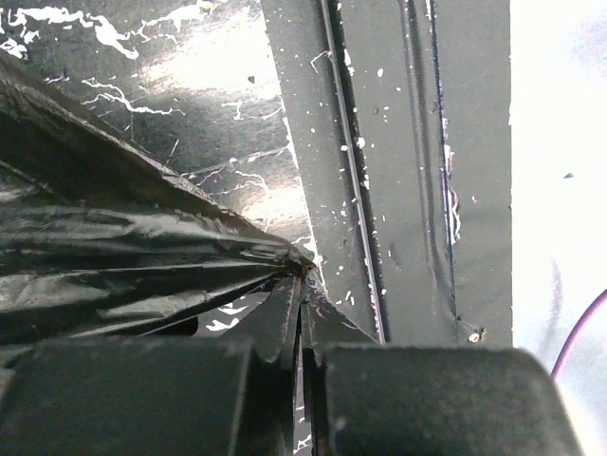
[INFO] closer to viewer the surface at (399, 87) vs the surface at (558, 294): The surface at (399, 87).
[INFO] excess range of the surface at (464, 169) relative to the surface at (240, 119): 53 mm.
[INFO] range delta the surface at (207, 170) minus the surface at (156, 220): 30 mm.
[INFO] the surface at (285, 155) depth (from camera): 227 mm.
